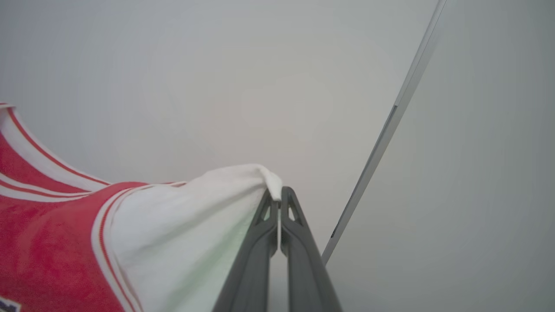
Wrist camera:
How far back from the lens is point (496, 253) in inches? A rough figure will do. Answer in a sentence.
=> The estimated depth of point (496, 253) from the camera is 20 inches.
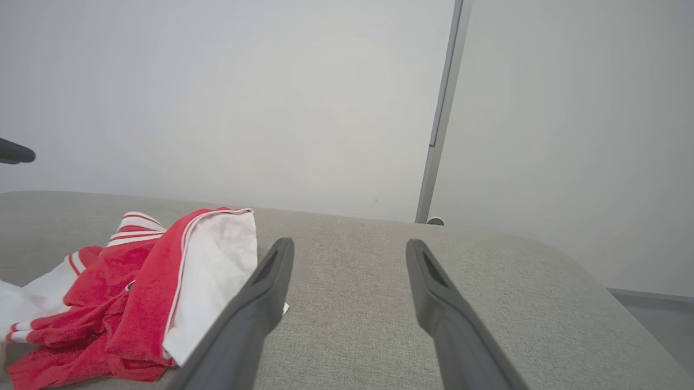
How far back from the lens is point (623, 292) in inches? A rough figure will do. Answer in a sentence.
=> The estimated depth of point (623, 292) from the camera is 31 inches.
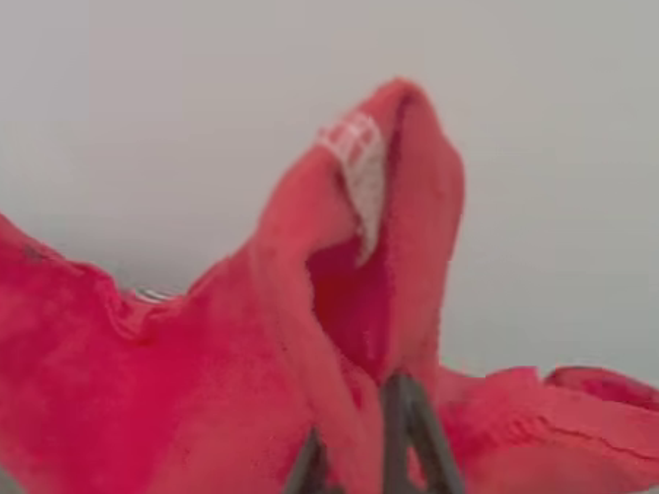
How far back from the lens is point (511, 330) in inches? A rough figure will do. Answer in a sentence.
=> The estimated depth of point (511, 330) from the camera is 16 inches.
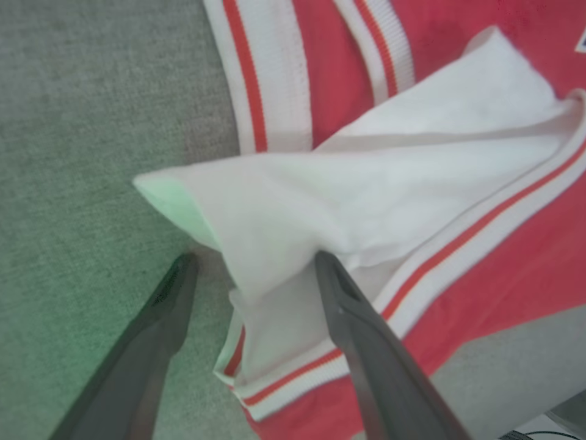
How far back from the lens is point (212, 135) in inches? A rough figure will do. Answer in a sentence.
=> The estimated depth of point (212, 135) from the camera is 3 inches.
